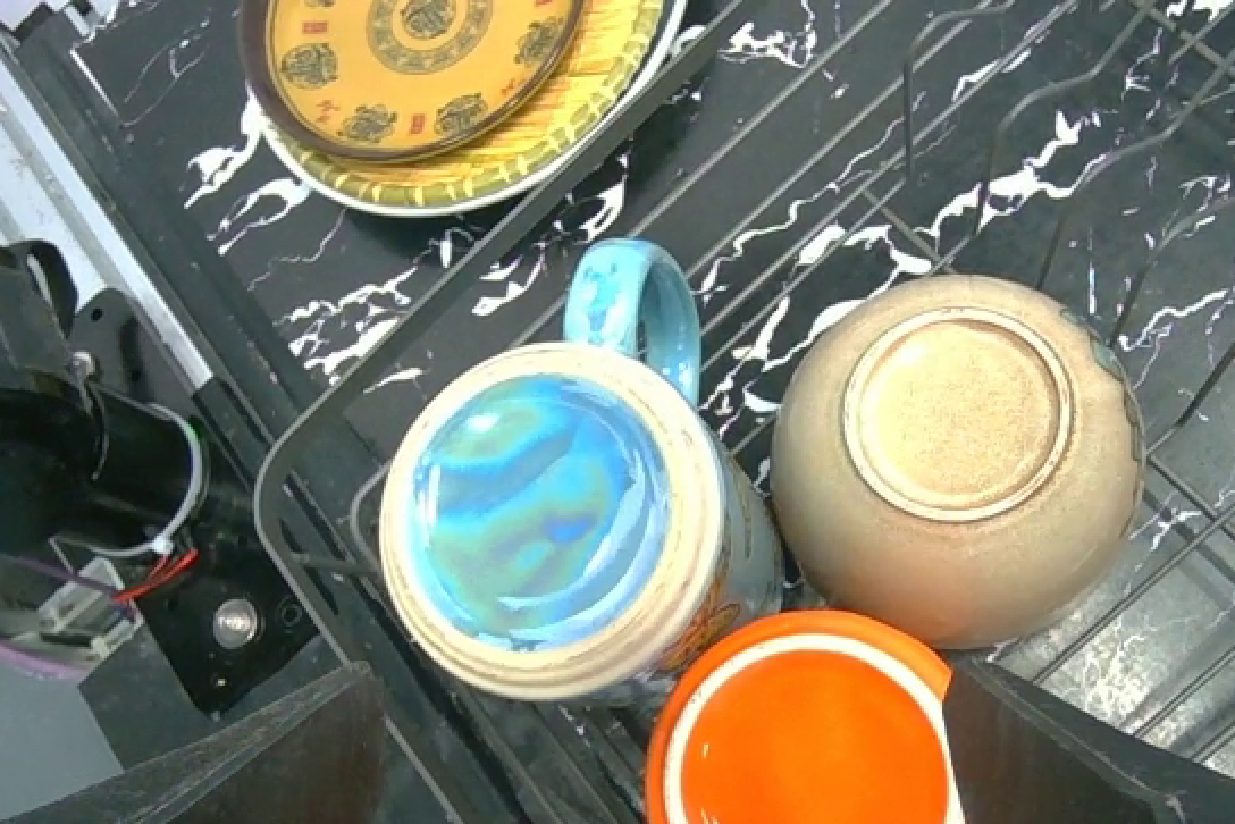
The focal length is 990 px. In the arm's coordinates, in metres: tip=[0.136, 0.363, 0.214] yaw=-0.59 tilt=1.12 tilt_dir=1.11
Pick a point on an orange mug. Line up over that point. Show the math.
Orange mug: pixel (811, 786)
Going straight down, the gripper lands at: (765, 716)
Error right in the image ≈ 0.011 m
Error up in the image ≈ -0.016 m
Image right, in the arm's axes = (cos(yaw), sin(yaw)) = (cos(-0.59), sin(-0.59)) = (0.831, -0.556)
Image up, in the arm's axes = (-sin(yaw), cos(yaw)) = (0.556, 0.831)
Move = error right × image right + error up × image up = 0.011 × (0.831, -0.556) + (-0.016) × (0.556, 0.831) = (0.000, -0.019) m
New position = tip + move = (0.136, 0.363) + (0.000, -0.019) = (0.136, 0.344) m
Distance to move = √(0.000² + (-0.019)²) = 0.019 m
Lined up to begin with (within 0.02 m)? 0.019 < 0.02, so yes
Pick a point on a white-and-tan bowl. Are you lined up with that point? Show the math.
White-and-tan bowl: pixel (963, 455)
Going straight down, the gripper lands at: (765, 716)
Error right in the image ≈ 0.050 m
Error up in the image ≈ 0.067 m
Image right, in the arm's axes = (cos(yaw), sin(yaw)) = (cos(-0.59), sin(-0.59)) = (0.831, -0.556)
Image up, in the arm's axes = (-sin(yaw), cos(yaw)) = (0.556, 0.831)
Move = error right × image right + error up × image up = 0.050 × (0.831, -0.556) + 0.067 × (0.556, 0.831) = (0.079, 0.028) m
New position = tip + move = (0.136, 0.363) + (0.079, 0.028) = (0.215, 0.391) m
Distance to move = √(0.079² + 0.028²) = 0.084 m
Lined up (within 0.02 m)? 0.084 ≥ 0.02, so no
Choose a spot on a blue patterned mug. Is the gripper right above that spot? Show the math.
Blue patterned mug: pixel (552, 518)
Going straight down, the gripper lands at: (765, 716)
Error right in the image ≈ -0.041 m
Error up in the image ≈ 0.043 m
Image right, in the arm's axes = (cos(yaw), sin(yaw)) = (cos(-0.59), sin(-0.59)) = (0.831, -0.556)
Image up, in the arm's axes = (-sin(yaw), cos(yaw)) = (0.556, 0.831)
Move = error right × image right + error up × image up = -0.041 × (0.831, -0.556) + 0.043 × (0.556, 0.831) = (-0.010, 0.059) m
New position = tip + move = (0.136, 0.363) + (-0.010, 0.059) = (0.126, 0.422) m
Distance to move = √((-0.010)² + 0.059²) = 0.060 m
Lined up (within 0.02 m)? 0.060 ≥ 0.02, so no
